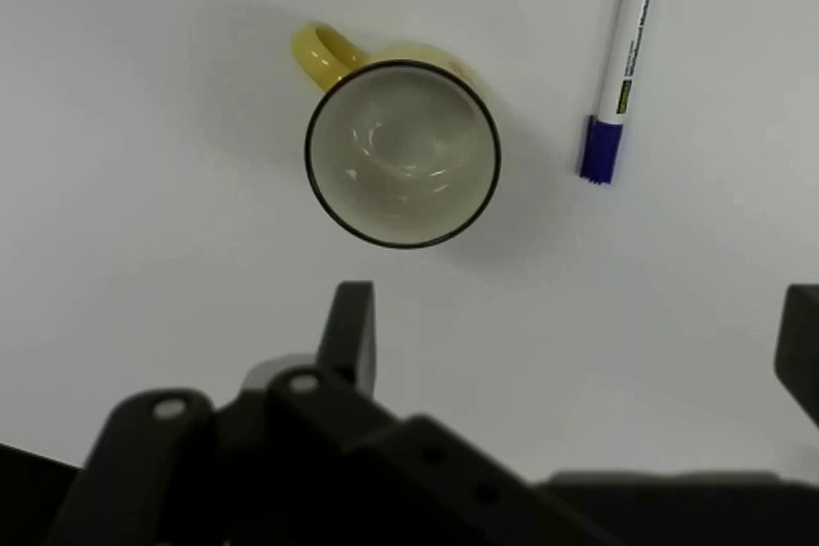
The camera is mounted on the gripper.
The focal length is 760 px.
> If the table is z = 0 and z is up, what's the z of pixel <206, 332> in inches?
Roughly 0.0 in
